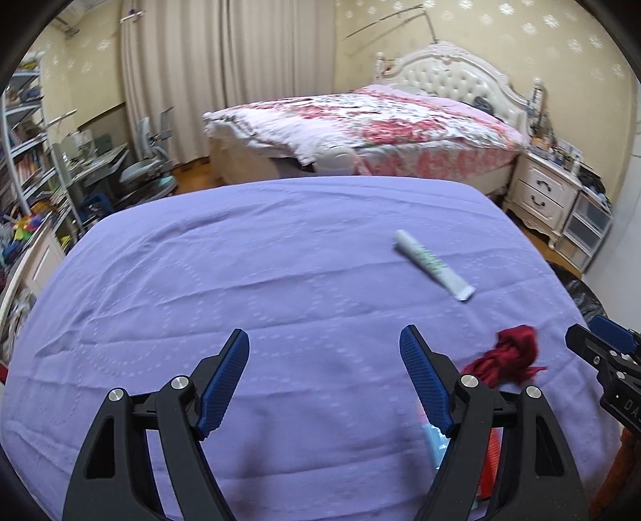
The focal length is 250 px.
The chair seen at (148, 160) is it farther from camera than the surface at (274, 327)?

yes

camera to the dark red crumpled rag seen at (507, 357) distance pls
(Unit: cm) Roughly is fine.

13

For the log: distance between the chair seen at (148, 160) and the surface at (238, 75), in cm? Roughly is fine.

130

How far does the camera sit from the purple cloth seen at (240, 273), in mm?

220

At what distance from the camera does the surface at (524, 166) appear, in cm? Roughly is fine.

118

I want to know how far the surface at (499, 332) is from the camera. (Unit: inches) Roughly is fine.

6

